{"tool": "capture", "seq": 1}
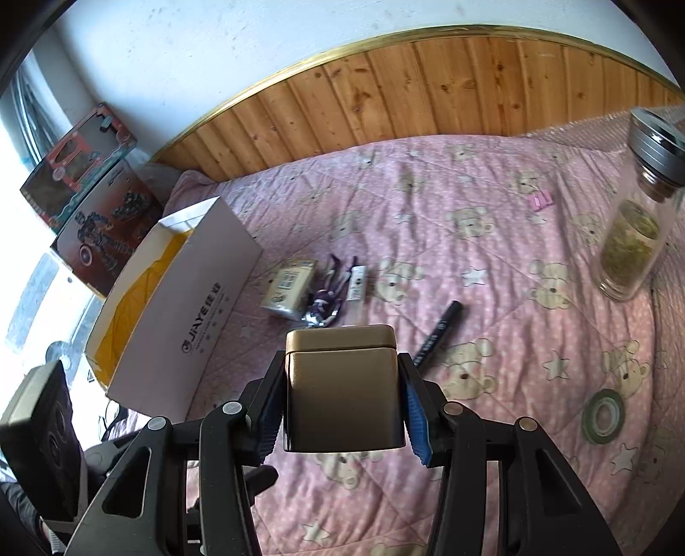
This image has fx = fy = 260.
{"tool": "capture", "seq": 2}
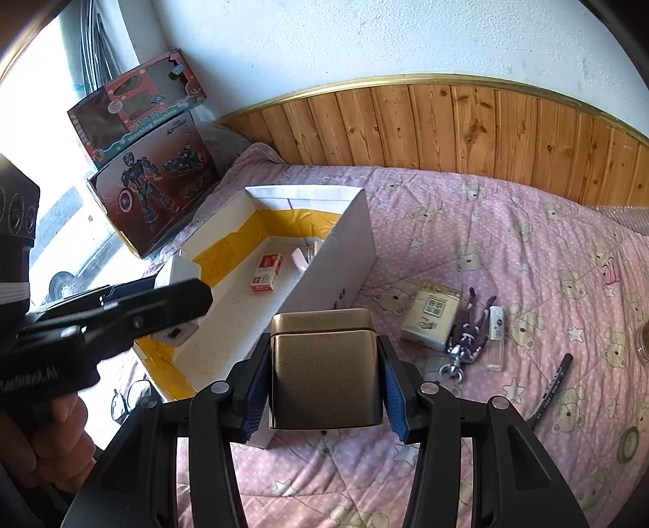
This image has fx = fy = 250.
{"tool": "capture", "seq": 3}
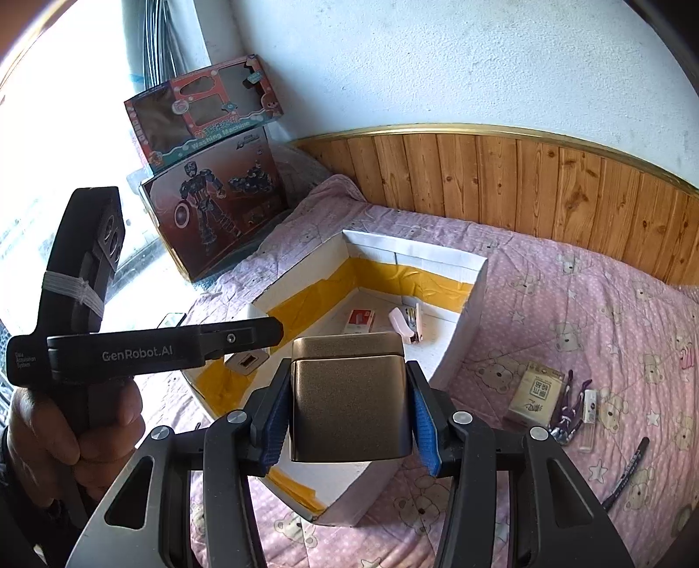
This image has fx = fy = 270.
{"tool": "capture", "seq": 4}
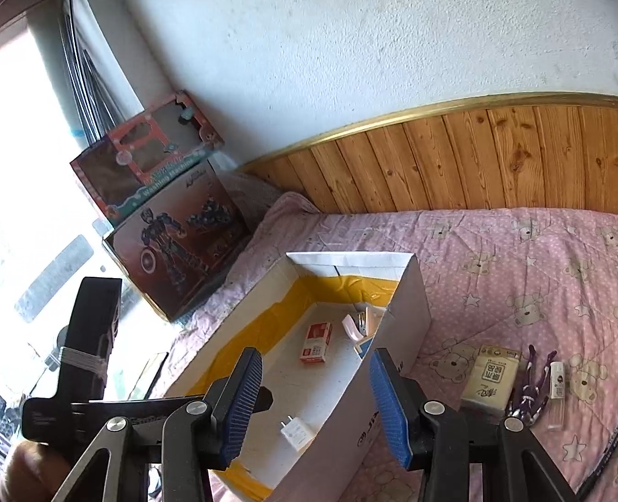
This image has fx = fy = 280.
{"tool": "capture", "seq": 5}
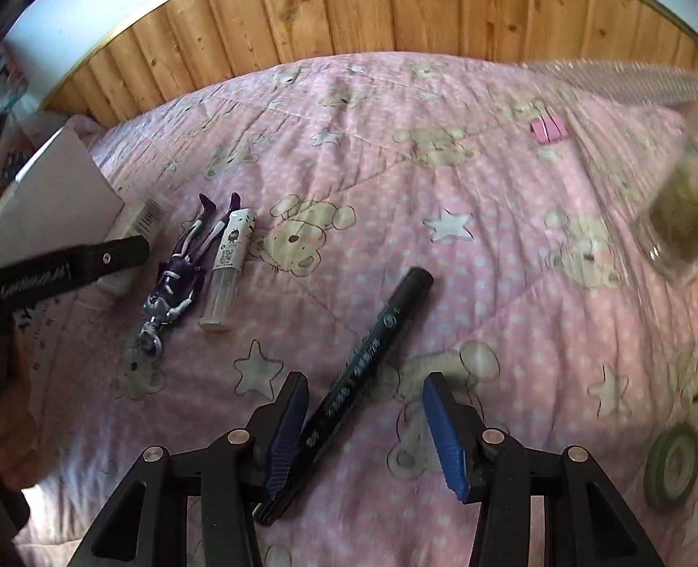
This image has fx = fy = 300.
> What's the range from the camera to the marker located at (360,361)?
0.117 metres
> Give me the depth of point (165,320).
0.152 metres
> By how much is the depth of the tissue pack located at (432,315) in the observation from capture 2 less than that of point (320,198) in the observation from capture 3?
0.499 metres
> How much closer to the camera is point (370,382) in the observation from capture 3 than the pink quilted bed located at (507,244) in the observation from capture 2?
0.217 metres
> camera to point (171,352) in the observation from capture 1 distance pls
0.266 metres
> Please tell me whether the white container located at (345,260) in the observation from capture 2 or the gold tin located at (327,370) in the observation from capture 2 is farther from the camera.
the white container
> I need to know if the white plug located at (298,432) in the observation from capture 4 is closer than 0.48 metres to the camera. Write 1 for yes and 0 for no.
1
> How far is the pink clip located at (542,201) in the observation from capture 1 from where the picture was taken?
0.263 metres
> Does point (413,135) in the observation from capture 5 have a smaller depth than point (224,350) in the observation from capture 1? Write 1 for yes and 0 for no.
1
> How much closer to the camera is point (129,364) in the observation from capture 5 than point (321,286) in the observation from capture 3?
0.254 metres
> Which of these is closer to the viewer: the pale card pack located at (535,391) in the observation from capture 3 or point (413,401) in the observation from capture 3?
point (413,401) in the observation from capture 3
